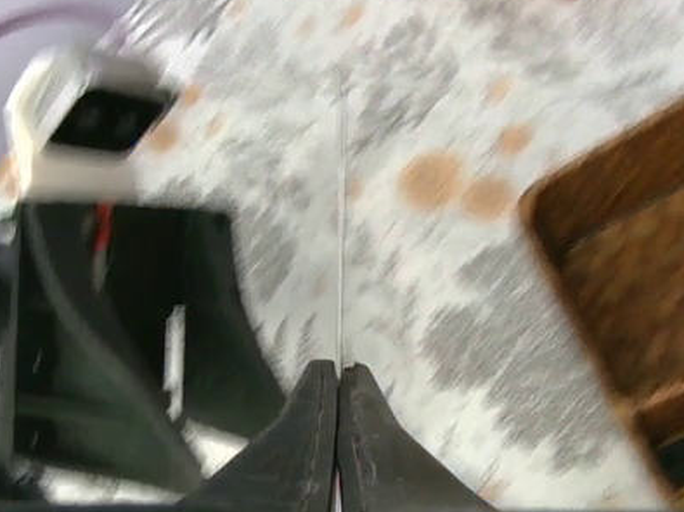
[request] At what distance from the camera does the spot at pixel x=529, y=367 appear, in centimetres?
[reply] roughly 38.7 cm
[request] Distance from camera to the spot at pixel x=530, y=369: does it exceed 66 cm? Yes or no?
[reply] no
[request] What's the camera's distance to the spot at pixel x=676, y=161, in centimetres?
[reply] roughly 35.8 cm
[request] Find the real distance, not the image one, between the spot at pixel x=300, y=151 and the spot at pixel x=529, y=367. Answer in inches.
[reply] roughly 8.8 in
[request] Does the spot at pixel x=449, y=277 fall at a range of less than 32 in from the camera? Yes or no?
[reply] yes
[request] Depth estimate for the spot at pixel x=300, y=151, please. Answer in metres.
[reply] roughly 0.517 m
